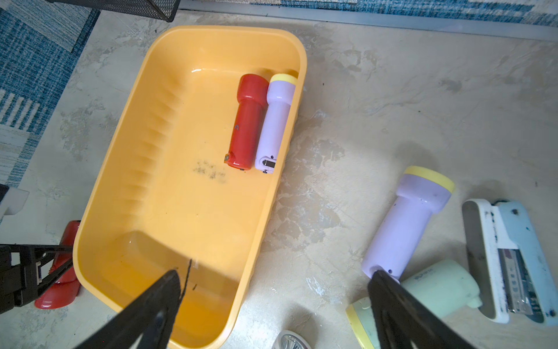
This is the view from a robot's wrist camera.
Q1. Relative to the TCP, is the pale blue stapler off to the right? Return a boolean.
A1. True

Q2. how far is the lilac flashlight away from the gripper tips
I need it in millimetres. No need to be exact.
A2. 172

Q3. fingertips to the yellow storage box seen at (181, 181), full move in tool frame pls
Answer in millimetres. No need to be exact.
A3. 159 to the left, then 69 down, then 220 forward

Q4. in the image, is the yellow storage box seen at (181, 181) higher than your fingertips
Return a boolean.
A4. True

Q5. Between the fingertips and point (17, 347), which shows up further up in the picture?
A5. The fingertips

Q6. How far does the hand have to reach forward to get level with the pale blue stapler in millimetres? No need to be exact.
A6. 69

